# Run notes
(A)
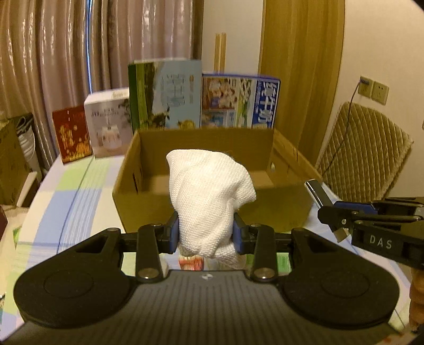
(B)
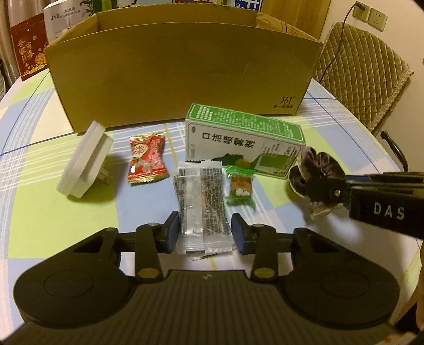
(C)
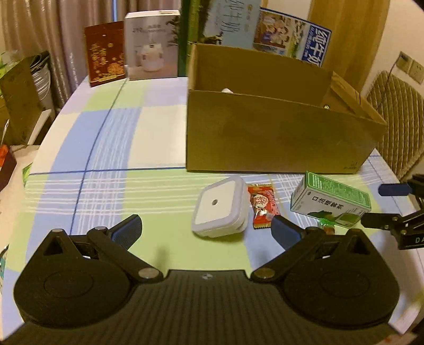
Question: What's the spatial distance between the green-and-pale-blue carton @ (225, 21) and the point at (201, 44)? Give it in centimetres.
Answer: about 15.8 cm

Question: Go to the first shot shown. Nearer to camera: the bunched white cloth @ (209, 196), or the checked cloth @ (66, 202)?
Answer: the bunched white cloth

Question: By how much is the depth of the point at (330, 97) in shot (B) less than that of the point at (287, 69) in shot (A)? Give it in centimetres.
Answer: 33.0 cm

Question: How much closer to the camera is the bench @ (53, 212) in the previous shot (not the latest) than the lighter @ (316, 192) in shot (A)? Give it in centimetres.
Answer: 3.8 cm

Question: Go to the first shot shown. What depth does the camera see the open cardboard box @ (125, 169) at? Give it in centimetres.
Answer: about 30.5 cm

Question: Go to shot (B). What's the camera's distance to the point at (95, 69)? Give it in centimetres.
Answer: about 16.5 cm

